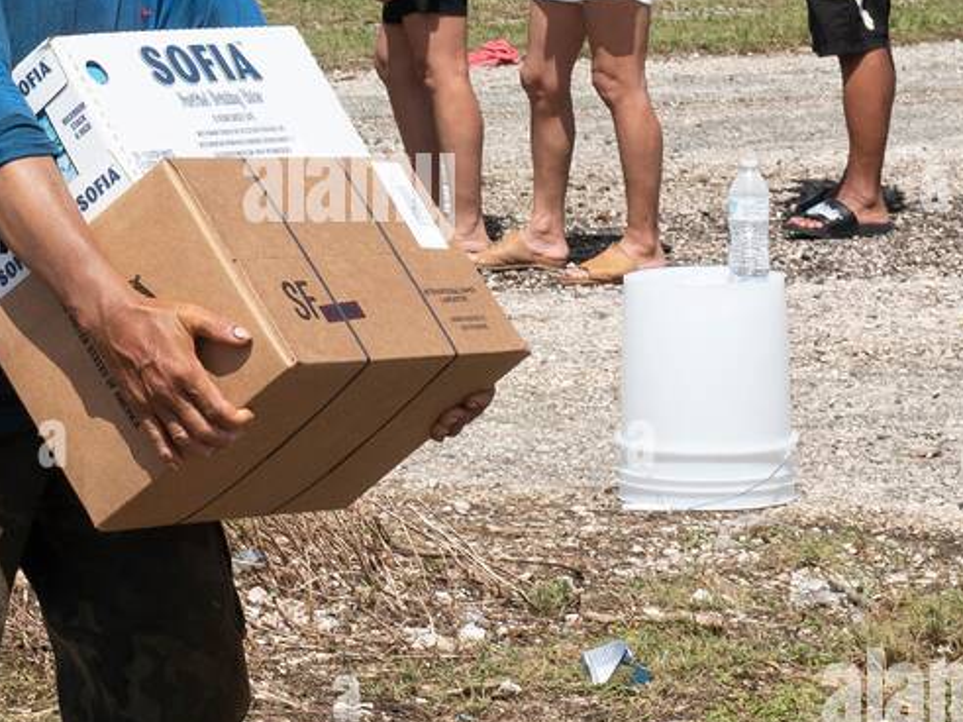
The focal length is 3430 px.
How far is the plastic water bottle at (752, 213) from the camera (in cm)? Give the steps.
Edge pixels: (747, 162), (750, 278)
Actual size ≈ 27.0 cm
Apparent size = √((750 - 747)² + (278 - 162)²) = 116 px
Depth = focal length × actual size / apparent size = 3430 × 27.0 / 116 = 798.4 cm
